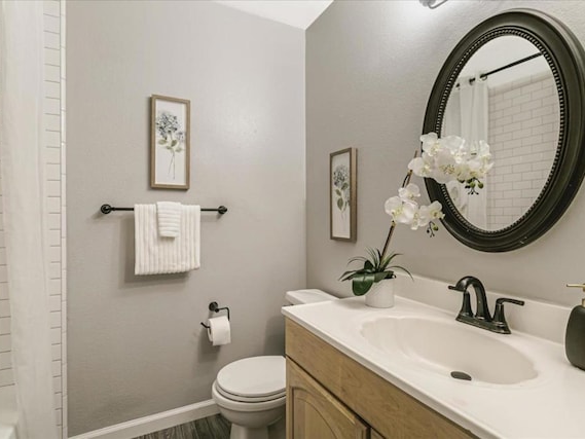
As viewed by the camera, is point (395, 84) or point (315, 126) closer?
point (395, 84)

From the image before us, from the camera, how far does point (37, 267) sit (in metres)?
1.14

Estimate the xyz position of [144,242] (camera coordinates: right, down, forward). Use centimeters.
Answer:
(-79, 12, 159)

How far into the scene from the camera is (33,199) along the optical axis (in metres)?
1.12

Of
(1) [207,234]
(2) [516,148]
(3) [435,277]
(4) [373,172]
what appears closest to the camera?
(2) [516,148]

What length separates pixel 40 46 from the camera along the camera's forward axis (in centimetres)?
116

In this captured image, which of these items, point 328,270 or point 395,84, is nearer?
point 395,84

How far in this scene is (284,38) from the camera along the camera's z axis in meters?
2.07

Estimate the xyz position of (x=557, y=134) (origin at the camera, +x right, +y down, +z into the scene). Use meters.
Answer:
(0.74, -0.24, 0.88)

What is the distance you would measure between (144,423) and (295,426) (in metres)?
1.06

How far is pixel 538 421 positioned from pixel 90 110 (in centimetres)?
199

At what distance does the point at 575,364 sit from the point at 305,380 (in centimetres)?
71

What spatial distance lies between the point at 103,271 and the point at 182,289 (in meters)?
0.42

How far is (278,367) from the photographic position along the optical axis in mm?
1632

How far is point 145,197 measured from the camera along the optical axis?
1668mm

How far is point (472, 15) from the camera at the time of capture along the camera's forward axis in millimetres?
1099

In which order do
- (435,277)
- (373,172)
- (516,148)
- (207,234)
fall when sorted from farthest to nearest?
(207,234) > (373,172) > (435,277) > (516,148)

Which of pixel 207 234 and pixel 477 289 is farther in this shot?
pixel 207 234

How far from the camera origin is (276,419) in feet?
4.70

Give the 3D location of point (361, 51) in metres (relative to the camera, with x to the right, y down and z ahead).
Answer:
(0.36, -0.88, 1.62)

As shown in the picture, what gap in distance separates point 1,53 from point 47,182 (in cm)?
55

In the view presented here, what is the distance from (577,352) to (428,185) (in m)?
0.68

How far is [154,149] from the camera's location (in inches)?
65.8
